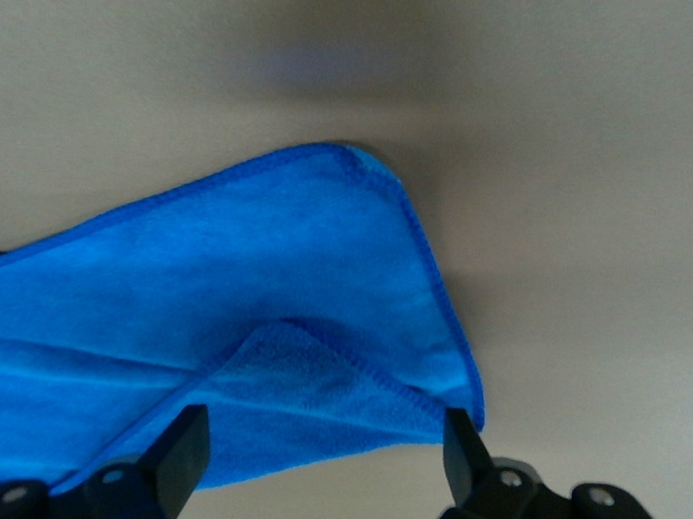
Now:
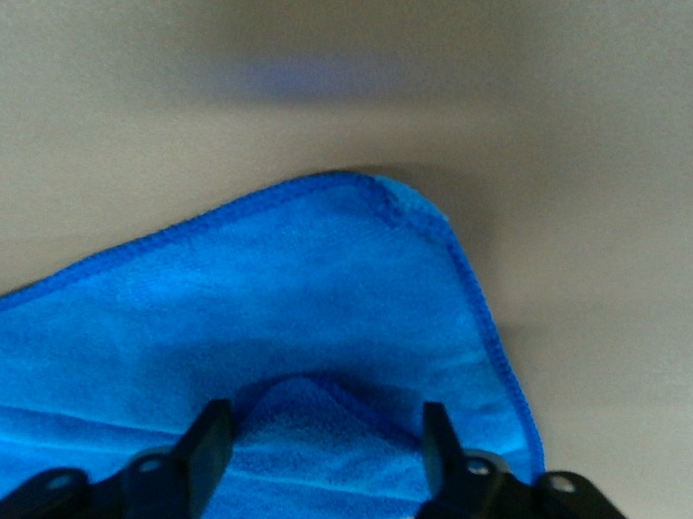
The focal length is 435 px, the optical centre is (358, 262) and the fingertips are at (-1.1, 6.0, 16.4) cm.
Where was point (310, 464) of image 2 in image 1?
[289, 390]
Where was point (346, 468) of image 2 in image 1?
[319, 392]
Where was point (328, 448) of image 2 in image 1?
[305, 375]
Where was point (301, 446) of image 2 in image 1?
[282, 376]
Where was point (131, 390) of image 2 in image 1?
[140, 326]
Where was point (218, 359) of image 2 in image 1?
[215, 301]
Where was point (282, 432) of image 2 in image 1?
[266, 364]
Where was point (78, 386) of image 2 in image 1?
[95, 322]
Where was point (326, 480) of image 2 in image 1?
[302, 404]
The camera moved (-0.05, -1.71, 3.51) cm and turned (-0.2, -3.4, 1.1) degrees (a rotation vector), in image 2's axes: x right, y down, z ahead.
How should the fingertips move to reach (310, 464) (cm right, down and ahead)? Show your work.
Match in image 1: (289, 390)
Lens distortion: small
With the camera's turn undone = (289, 390) rotated by (0.2, 3.4, -1.1) degrees = (318, 388)
Disparity in y = 388 - 464 = -76 px
Pixels from centre = 388 - 262 = 126 px
Depth = (focal length * move down - pixels from centre * move ahead) / disparity = (435 * (-1.71) - 126 * 3.51) / (-76) = (-743.85 - 442.26) / (-76) = -1186.11 / (-76) = 15.6 cm
Right of the camera = (x - centre x) * depth / focal length = (310 - 358) * 15.6 / 435 = -1.7 cm
Down from the camera = (y - centre y) * depth / focal length = (464 - 262) * 15.6 / 435 = 7.2 cm
From the fingertips = (right, down, depth) - fingertips = (-1.7, 7.2, 15.6) - (-1.1, 6.0, 16.4) = (-0.6, 1.2, -0.8) cm
Between the fingers? maybe
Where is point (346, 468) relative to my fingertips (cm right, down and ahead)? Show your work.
Match in image 1: (319, 392)
Lens distortion: small
With the camera's turn undone = (319, 392) rotated by (0.2, 3.4, -1.1) degrees = (347, 390)
Disparity in y = 390 - 468 = -78 px
Pixels from centre = 390 - 262 = 128 px
Depth = (focal length * move down - pixels from centre * move ahead) / disparity = (435 * (-1.71) - 128 * 3.51) / (-78) = (-743.85 - 449.28) / (-78) = -1193.13 / (-78) = 15.3 cm
Right of the camera = (x - centre x) * depth / focal length = (346 - 358) * 15.3 / 435 = -0.4 cm
Down from the camera = (y - centre y) * depth / focal length = (468 - 262) * 15.3 / 435 = 7.2 cm
From the fingertips = (right, down, depth) - fingertips = (-0.4, 7.2, 15.3) - (-1.1, 6.0, 16.4) = (0.7, 1.2, -1.1) cm
Between the fingers? maybe
